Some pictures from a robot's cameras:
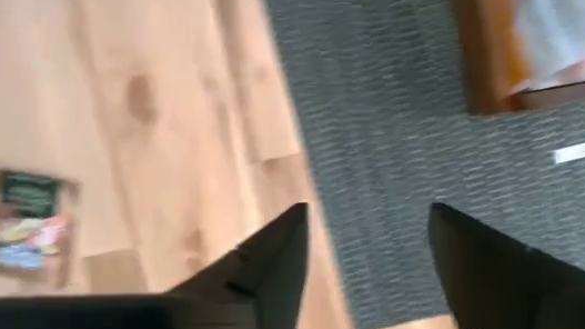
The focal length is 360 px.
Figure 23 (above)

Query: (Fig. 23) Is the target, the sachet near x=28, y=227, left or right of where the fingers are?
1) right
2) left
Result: 2
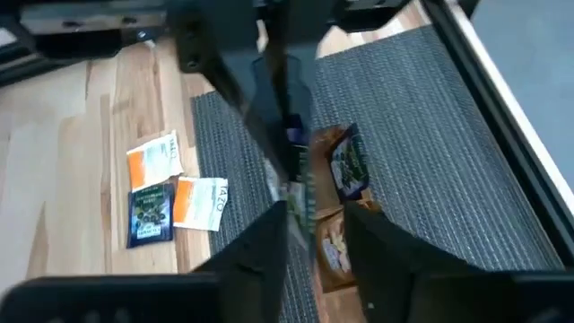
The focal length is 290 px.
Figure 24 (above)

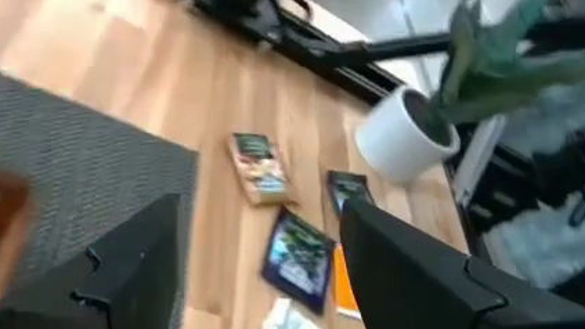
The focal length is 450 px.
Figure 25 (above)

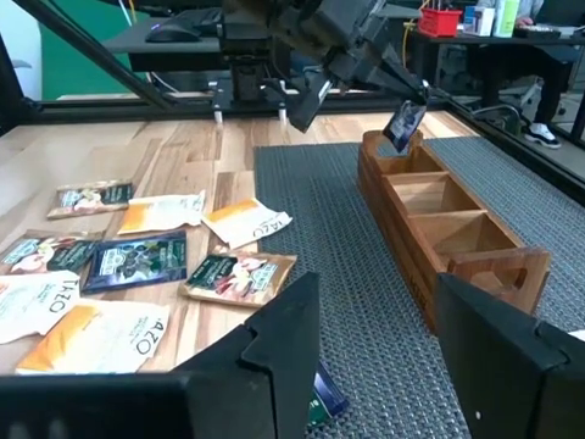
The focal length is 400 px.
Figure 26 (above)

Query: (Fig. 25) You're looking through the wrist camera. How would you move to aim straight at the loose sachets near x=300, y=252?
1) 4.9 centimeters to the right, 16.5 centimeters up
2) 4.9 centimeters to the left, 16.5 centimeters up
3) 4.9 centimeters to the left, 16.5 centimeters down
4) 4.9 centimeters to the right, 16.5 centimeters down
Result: 4
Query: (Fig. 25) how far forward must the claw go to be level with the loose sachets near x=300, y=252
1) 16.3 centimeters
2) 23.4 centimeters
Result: 2
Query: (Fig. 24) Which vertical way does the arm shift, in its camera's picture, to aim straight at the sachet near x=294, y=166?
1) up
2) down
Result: 1
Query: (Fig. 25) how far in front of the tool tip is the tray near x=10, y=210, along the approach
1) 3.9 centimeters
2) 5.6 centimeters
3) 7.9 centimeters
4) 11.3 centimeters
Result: 4
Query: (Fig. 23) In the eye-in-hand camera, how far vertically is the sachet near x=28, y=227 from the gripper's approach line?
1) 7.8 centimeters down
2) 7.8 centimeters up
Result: 1
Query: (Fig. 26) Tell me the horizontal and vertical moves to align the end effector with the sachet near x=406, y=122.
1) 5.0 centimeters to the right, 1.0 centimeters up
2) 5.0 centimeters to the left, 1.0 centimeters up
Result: 1
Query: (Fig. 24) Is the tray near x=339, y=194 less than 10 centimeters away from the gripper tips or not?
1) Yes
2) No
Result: 2
